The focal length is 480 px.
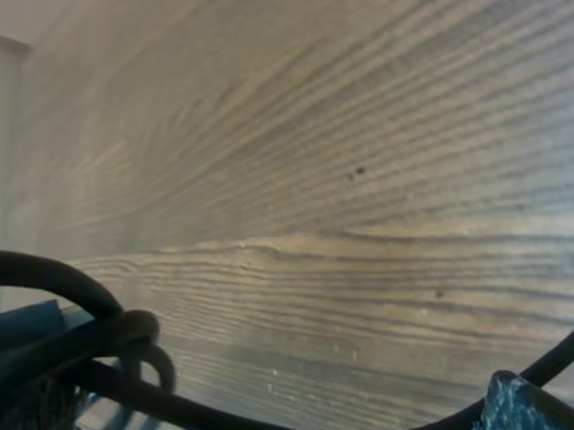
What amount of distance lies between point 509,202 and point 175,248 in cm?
27.2

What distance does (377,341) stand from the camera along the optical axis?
24.3 cm

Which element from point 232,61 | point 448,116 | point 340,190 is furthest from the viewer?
point 232,61

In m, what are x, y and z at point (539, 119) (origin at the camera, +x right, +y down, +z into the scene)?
(0.103, -0.039, 0.197)

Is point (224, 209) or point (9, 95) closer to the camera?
point (224, 209)

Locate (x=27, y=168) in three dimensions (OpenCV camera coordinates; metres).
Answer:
(-0.422, -0.076, 0.779)

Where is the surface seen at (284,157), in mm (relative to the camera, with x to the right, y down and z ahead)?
(-2, -37, 310)

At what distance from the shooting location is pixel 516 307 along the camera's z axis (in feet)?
0.641

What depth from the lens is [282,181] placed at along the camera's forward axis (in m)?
0.308

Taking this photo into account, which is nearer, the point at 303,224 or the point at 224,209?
the point at 303,224

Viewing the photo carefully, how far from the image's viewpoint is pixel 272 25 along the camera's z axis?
334mm

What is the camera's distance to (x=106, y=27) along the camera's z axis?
22.72 inches

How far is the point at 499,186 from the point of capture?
206 millimetres

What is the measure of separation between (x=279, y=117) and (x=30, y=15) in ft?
2.091

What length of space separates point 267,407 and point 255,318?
0.181 ft

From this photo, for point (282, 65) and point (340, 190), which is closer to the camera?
point (340, 190)

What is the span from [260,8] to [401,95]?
0.153m

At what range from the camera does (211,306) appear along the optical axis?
0.354m

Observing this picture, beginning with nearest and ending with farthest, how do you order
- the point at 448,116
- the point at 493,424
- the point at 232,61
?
the point at 493,424 → the point at 448,116 → the point at 232,61

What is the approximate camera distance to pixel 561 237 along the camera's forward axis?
18.6 centimetres

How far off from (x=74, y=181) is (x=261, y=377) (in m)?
0.414

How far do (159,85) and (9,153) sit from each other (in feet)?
1.809

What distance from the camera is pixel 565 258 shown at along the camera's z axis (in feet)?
0.603
